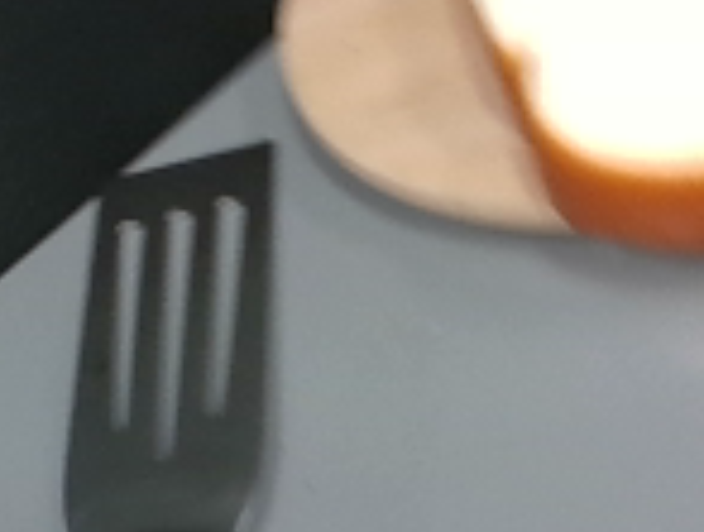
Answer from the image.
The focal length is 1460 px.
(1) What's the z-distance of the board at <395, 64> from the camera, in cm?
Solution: Looks like 28.4 cm.
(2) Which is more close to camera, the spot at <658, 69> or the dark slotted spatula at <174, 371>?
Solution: the spot at <658, 69>
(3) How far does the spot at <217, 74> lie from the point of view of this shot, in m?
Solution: Maybe 0.513 m.
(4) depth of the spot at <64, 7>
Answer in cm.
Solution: I'd say 47.4 cm.
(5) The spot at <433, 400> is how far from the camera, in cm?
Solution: 26.5 cm.
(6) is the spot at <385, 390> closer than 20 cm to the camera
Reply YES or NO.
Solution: NO
